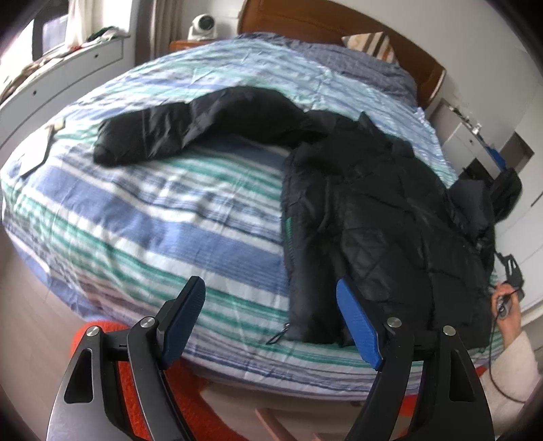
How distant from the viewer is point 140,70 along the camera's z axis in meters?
0.46

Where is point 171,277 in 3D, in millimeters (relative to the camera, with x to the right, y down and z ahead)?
(-95, 52, 182)

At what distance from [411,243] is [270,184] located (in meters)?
0.23

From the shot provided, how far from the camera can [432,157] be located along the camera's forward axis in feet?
2.15

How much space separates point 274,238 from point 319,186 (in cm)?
9.7

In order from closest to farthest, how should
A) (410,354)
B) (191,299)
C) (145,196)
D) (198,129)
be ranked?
(410,354) → (191,299) → (145,196) → (198,129)

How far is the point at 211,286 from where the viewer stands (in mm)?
190

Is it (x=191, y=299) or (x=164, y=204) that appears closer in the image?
(x=191, y=299)

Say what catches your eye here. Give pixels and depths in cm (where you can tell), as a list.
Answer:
- orange rug (197, 400)
- wooden headboard (305, 17)
- black quilted jacket (373, 210)
- white cabinet (468, 135)
- striped pillow (373, 44)
- striped bed cover (152, 221): 22.1 cm

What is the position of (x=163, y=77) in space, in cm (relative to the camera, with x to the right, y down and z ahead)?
(-30.7, -42.0, 43.6)

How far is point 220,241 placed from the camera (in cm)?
22.9

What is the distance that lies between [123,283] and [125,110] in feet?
1.23

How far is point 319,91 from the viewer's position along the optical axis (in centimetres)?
65.4

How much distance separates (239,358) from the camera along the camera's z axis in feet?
0.67

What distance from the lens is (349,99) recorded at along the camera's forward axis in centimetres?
72.6

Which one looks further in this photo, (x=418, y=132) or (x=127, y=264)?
(x=418, y=132)

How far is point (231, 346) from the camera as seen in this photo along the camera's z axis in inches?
7.61

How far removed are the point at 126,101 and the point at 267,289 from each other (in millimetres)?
506
